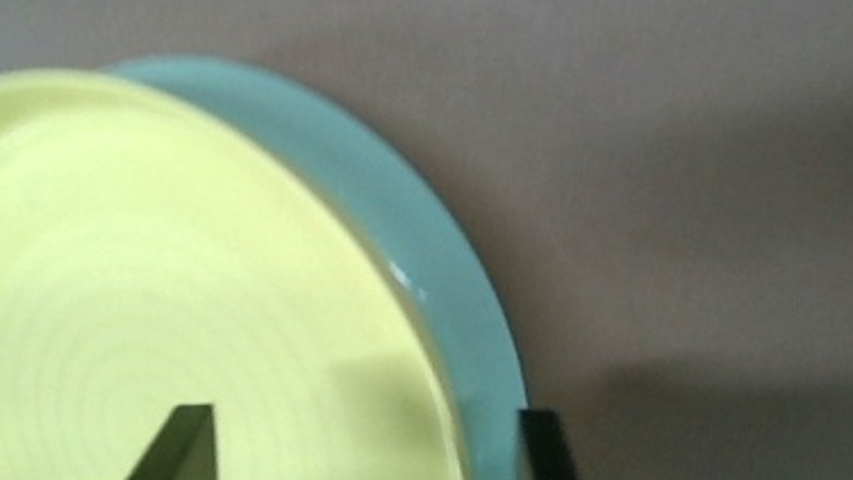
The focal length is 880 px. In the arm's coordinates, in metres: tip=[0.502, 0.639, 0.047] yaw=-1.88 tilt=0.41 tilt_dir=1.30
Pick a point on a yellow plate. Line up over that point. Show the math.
Yellow plate: at (67, 258)
Where the gripper would land: (432, 392)
Gap right in the image ≈ -0.106 m
Gap up in the image ≈ 0.020 m
Image right, in the arm's axes = (cos(yaw), sin(yaw)) = (cos(-1.88), sin(-1.88)) = (-0.304, -0.953)
Image up, in the arm's axes = (-sin(yaw), cos(yaw)) = (0.953, -0.304)
Move = gap right * image right + gap up * image up = -0.106 * (-0.304, -0.953) + 0.020 * (0.953, -0.304) = (0.051, 0.095) m
Goal = tip + move = (0.502, 0.639) + (0.051, 0.095) = (0.553, 0.734) m
Length of the move = sqrt(0.051^2 + 0.095^2) = 0.108 m
Lined up already (within 0.02 m)? 0.108 >= 0.02, so no
